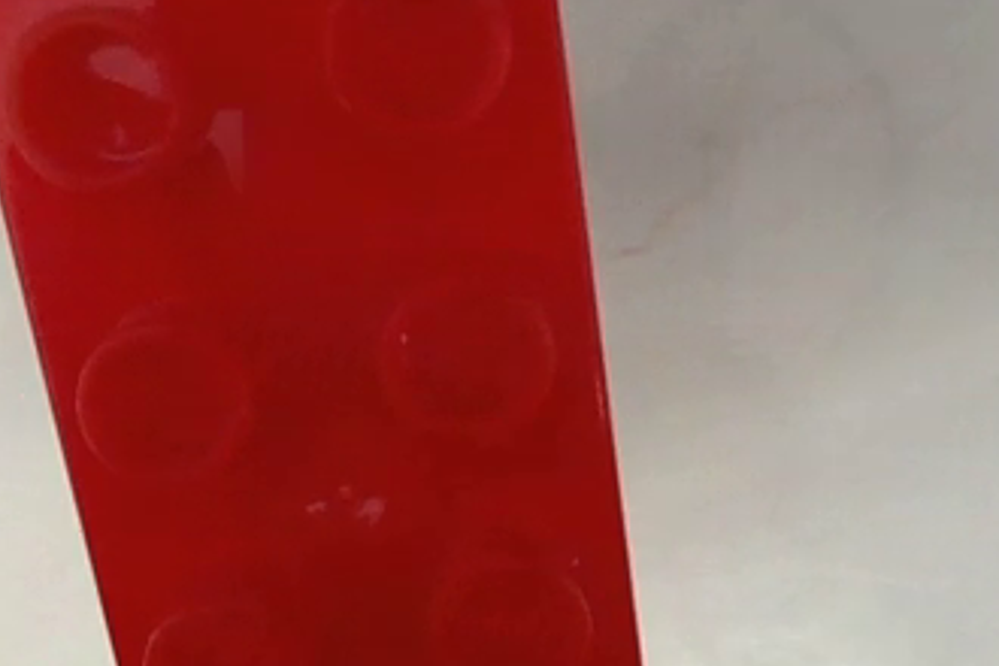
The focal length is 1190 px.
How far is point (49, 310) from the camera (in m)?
0.062
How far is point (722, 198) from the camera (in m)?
0.148
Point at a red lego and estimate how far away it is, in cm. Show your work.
Location: (280, 140)
Opposite edges: (73, 485), (603, 392)
Apparent size = sqrt((603 - 73)**2 + (485 - 392)**2) = 538 px
Real size ~ 2.9 cm
Distance = focal length * real size / apparent size = 1190 * 2.9 / 538 = 6.4 cm
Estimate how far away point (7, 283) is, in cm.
16.5
